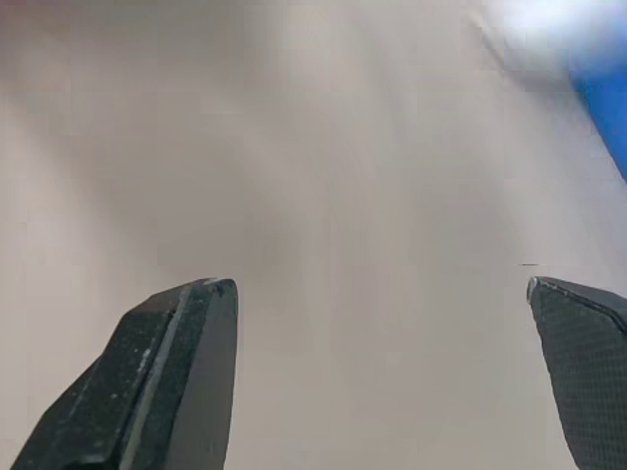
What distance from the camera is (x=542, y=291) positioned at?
98 mm

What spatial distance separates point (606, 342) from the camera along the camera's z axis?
74 millimetres

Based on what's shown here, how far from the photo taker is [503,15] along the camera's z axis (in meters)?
0.350

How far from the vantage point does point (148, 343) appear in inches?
2.74

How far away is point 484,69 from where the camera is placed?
1.130 feet

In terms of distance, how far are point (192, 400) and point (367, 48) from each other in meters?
0.288

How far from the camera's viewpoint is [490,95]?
332 mm

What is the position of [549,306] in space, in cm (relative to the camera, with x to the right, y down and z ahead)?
(4.3, 1.3, 9.5)

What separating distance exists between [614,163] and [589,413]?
1.001ft

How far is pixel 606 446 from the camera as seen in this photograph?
0.074m

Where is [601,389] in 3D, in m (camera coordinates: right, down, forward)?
(0.042, 0.022, 0.075)

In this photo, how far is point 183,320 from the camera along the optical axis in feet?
0.245

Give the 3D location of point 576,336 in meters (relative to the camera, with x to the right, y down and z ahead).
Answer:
(0.042, 0.016, 0.084)

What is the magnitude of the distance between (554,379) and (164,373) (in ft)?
0.223

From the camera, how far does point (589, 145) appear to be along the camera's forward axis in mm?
335
